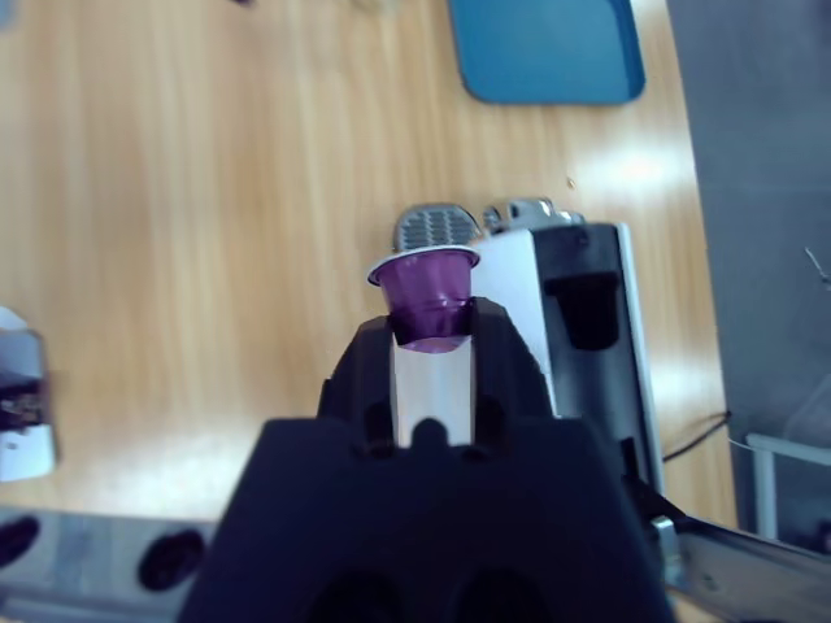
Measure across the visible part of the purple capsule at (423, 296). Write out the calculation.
Physical span ≈ 3.1 cm
Opposite edges: (423, 248), (423, 351)
Apparent span = 351 - 248 = 103 px
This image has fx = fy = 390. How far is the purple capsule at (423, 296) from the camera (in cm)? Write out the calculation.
Depth = focal length · physical span / apparent span = 390 · 3.1 / 103 = 11.7 cm
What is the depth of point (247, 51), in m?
0.341
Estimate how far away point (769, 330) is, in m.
1.598
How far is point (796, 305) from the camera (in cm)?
165.1
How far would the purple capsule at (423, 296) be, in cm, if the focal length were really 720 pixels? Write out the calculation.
Depth = focal length · physical span / apparent span = 720 · 3.1 / 103 = 21.7 cm
